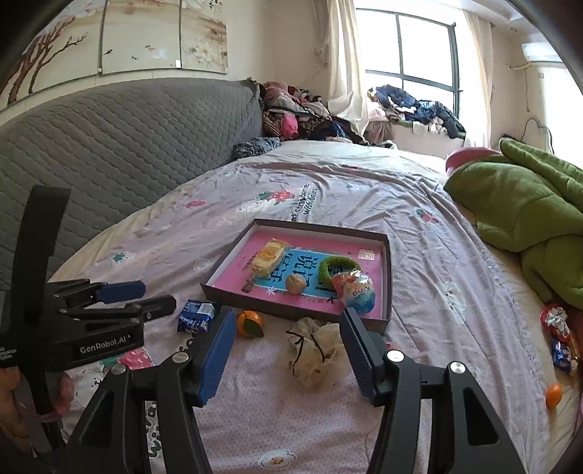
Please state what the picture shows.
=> The picture shows a bed with an open, shallow box and several small objects on it, with black gripper parts in the foreground.
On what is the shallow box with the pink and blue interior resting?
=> The box is resting on the bed, on top of a patterned sheet.
What distance is point 237,155 from the camera at (m)?
=> roughly 1.259m
please estimate depth for point 409,178
Report lengths in m.
=> roughly 0.773m
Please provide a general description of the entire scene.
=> The scene is a bedroom in which a bed with a grey quilted headboard is covered by a pale patterned sheet. An open box and assorted small items lie on the bed, while piles of clothing and a bright window are visible in the background. Black mechanical gripper parts appear in the foreground, and a large green padded item lies at the right.
What distance is the pouch at pixel 317,350 from the camera at (m)?
=> roughly 0.226m
